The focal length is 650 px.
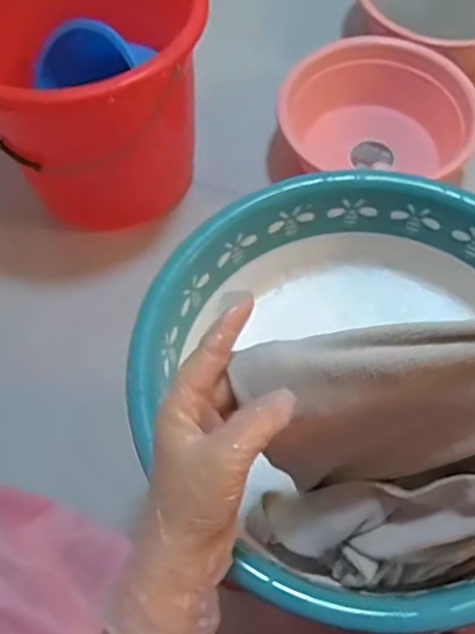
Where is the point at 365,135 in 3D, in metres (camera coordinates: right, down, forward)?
(0.211, -0.297, 1.086)

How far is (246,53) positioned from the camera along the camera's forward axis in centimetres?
198.8

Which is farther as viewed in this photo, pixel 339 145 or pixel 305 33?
pixel 305 33

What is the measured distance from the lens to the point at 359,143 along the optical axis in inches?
42.95

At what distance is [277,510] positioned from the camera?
483 mm

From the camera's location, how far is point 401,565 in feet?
1.44

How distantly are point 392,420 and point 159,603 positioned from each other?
0.17 meters

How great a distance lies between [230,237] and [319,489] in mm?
228

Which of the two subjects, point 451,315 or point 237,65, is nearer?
point 451,315

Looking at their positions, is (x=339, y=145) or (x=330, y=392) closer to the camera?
(x=330, y=392)

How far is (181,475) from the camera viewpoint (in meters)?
0.33

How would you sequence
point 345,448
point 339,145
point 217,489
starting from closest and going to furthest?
point 217,489, point 345,448, point 339,145

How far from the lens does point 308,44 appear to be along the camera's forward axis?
2000mm

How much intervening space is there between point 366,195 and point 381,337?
25.0 centimetres

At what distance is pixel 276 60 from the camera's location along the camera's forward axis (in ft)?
6.61

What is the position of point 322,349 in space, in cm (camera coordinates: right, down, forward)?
(4.9, 1.9, 36.7)

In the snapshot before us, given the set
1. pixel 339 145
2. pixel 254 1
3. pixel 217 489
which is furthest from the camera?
pixel 254 1

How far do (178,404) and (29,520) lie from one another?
0.20m

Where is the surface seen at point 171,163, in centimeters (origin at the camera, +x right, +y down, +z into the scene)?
(-10.1, -23.3, 102.8)

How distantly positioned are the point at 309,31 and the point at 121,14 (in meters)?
1.17

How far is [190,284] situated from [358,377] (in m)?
0.22

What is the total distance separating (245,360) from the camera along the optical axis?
0.39 meters

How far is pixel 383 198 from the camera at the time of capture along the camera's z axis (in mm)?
581
